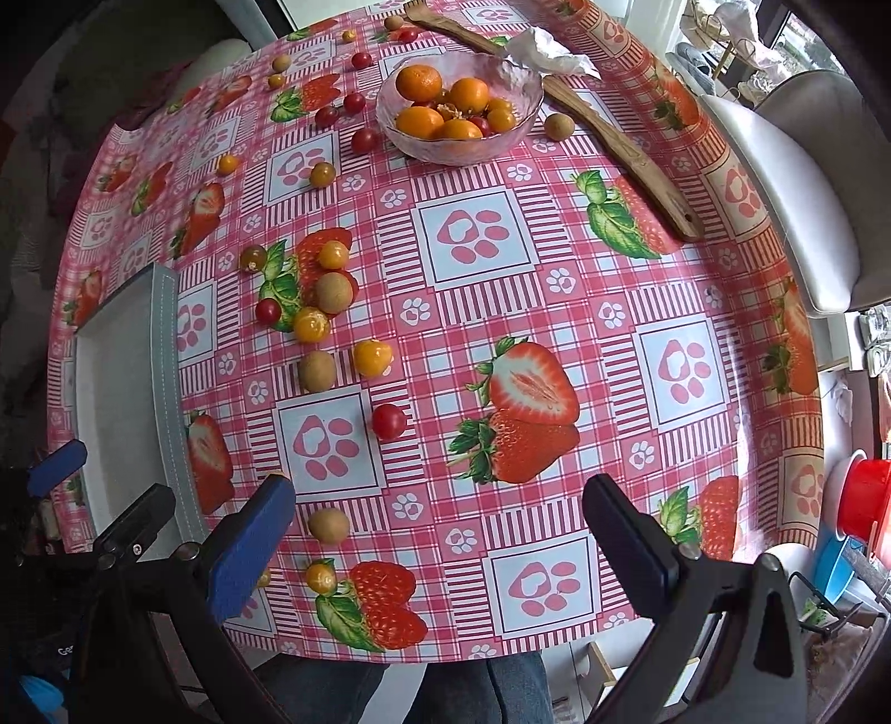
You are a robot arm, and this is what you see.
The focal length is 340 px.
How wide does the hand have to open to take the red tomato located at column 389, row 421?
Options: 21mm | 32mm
21mm
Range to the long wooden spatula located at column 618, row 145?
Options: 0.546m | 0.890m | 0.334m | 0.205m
0.205m
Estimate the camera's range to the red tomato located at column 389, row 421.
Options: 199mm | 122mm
199mm
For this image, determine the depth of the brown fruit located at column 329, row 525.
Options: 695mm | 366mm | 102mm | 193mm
193mm
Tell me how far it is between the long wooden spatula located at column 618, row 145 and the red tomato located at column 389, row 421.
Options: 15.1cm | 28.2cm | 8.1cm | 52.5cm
28.2cm
